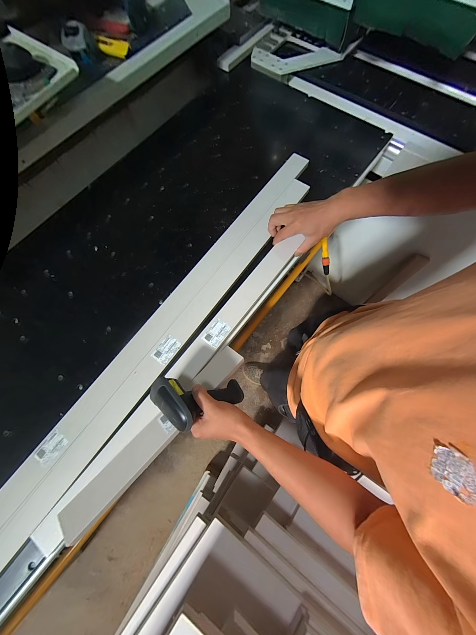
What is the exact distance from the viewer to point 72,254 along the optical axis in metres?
0.545

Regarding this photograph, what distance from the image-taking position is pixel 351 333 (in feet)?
1.144

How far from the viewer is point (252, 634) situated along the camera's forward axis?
36.4 centimetres

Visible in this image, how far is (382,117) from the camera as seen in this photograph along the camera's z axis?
0.665 meters

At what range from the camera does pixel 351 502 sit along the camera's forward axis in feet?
1.028

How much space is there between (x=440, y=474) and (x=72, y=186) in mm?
1226

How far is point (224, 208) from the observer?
583 mm

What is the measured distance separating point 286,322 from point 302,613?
1.220m

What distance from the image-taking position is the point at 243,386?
1.378 meters

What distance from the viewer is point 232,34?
2.345ft

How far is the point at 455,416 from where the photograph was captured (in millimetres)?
175

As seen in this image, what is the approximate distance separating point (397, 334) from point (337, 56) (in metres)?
1.030

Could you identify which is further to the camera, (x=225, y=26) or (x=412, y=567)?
(x=225, y=26)

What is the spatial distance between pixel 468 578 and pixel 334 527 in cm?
18.5

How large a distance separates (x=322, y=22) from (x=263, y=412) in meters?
1.680

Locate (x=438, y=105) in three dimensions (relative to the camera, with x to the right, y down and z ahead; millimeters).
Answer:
(618, -652, 652)

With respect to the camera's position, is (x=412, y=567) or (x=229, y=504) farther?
(x=229, y=504)

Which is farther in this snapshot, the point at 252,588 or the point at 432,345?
the point at 252,588

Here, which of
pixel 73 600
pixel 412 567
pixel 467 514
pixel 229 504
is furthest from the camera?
pixel 73 600

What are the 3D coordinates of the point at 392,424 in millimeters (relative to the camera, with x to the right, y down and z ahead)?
(164, 114, 226)

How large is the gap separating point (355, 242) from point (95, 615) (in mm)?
2209

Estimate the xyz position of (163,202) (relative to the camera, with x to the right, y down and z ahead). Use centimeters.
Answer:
(-20.7, -32.0, 59.0)

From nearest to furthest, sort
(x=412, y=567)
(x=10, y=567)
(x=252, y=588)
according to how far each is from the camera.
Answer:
(x=412, y=567)
(x=10, y=567)
(x=252, y=588)
